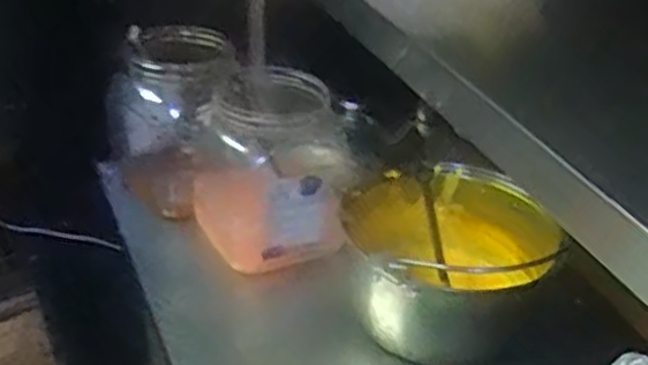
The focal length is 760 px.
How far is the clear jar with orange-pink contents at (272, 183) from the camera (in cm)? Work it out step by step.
Edge pixels: (269, 65), (269, 272)
True size ≈ 22.4 cm
Size in the image = 272 - 65 = 207 px
Distance from the camera = focal length * true size / size in the image = 760 * 22.4 / 207 = 82.2 cm
